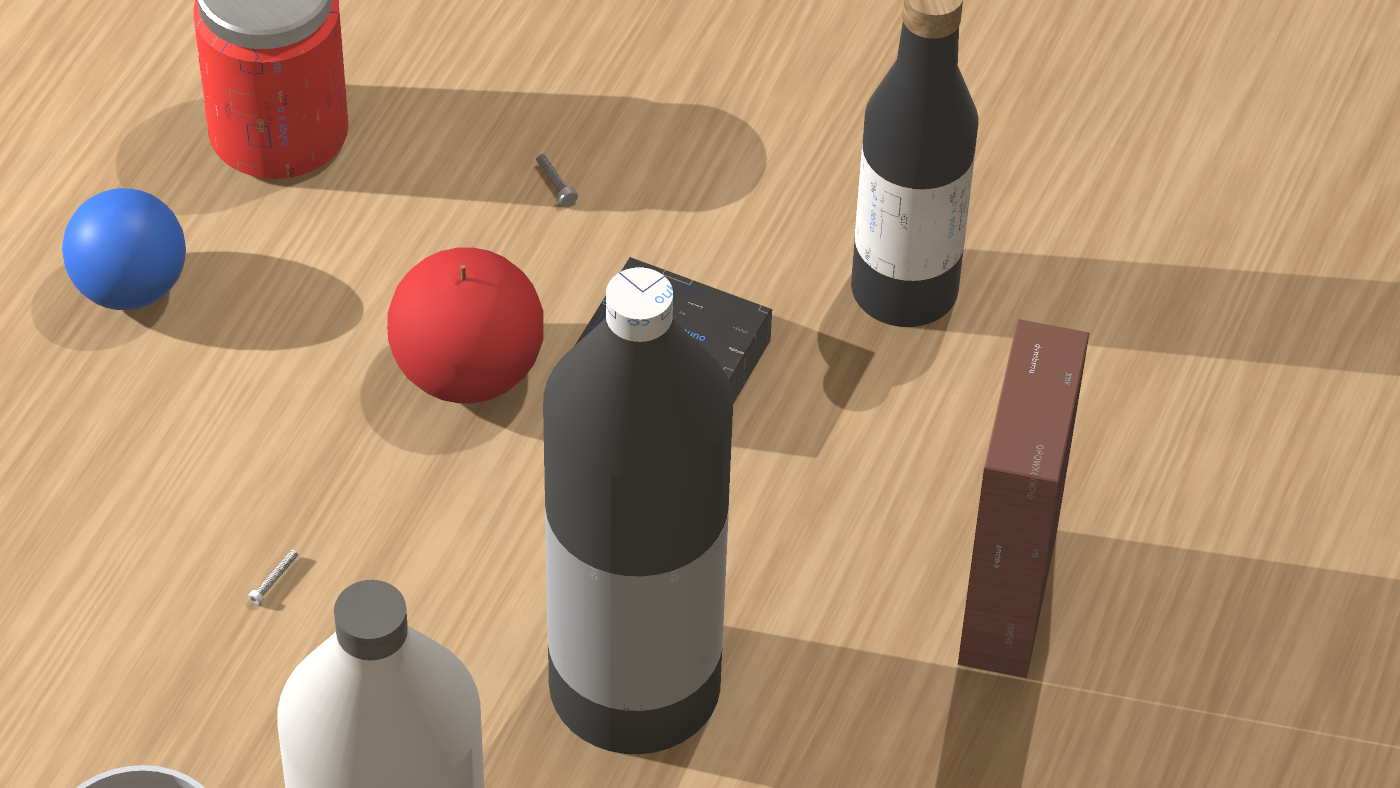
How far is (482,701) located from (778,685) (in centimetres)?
15.1

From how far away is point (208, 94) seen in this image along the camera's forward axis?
2.07 m

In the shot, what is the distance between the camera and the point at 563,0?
2.20m

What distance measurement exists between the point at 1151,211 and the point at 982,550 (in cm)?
34.9

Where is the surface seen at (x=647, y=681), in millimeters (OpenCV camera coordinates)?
(-26, 141, 1822)

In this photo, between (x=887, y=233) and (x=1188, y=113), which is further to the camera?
(x=1188, y=113)

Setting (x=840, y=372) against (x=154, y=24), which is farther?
(x=154, y=24)

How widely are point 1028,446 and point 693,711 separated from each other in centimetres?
22.3

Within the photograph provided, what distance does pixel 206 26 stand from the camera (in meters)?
2.03

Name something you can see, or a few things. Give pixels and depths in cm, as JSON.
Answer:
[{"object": "ball", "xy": [124, 249], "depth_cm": 199.5}, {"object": "bolt", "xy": [564, 191], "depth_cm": 209.0}]

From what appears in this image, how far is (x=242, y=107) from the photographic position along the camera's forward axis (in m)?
2.06

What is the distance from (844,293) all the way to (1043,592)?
0.24 metres

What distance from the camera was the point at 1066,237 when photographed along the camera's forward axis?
2.09m

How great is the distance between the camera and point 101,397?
6.585ft

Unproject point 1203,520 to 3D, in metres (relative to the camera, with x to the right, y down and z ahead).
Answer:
(0.267, 0.067, 1.971)

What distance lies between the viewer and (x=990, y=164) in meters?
2.12

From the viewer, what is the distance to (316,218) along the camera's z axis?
2.09 m
